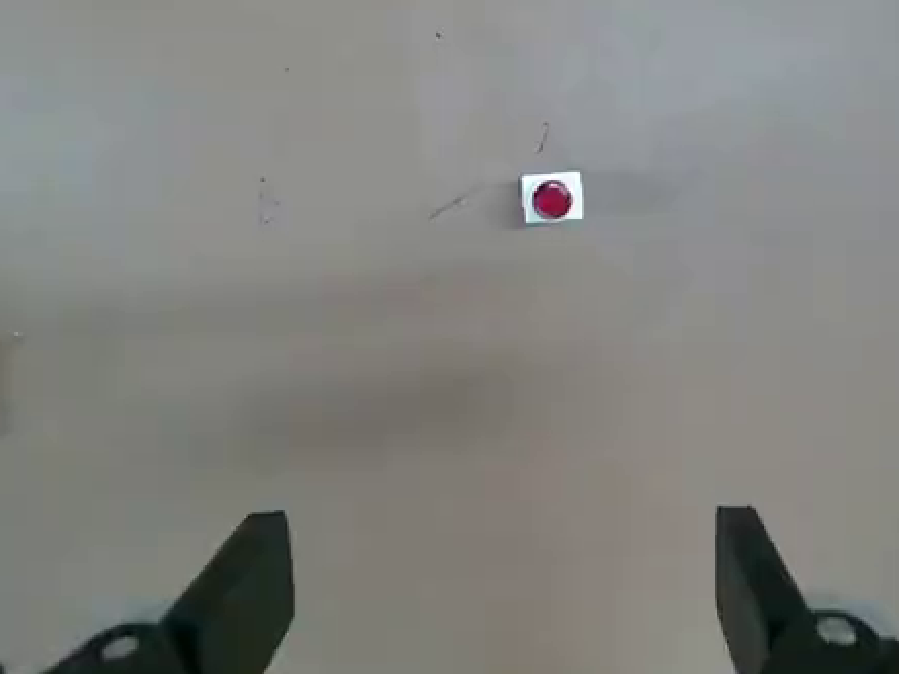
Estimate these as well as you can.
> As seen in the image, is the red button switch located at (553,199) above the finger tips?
Yes.
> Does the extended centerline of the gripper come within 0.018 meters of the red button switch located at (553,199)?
no
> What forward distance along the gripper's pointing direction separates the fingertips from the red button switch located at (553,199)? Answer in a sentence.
The along-axis distance from the fingertips to the red button switch located at (553,199) works out to 327 millimeters.
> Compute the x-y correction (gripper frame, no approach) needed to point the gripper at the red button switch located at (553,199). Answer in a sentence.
The sideways and vertical offset from the gripper's axis to the red button switch located at (553,199) is 8 millimeters to the right and 43 millimeters up.
